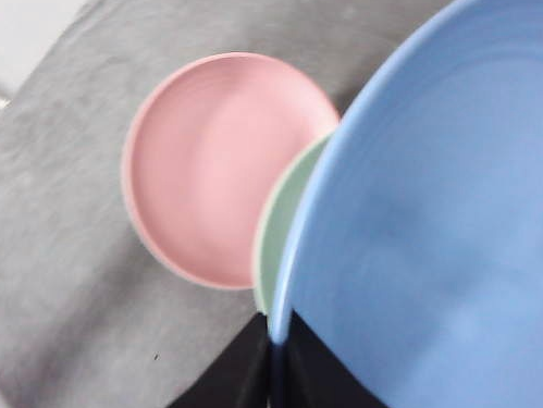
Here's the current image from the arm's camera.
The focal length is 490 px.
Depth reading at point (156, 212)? 410 mm
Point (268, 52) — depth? 574 mm
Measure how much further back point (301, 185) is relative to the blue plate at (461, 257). 163 mm
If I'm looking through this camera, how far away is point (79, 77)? 699 mm
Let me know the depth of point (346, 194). 134 mm
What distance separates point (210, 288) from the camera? 491 mm
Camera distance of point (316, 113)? 422 mm
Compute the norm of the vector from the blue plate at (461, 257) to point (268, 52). 460 mm
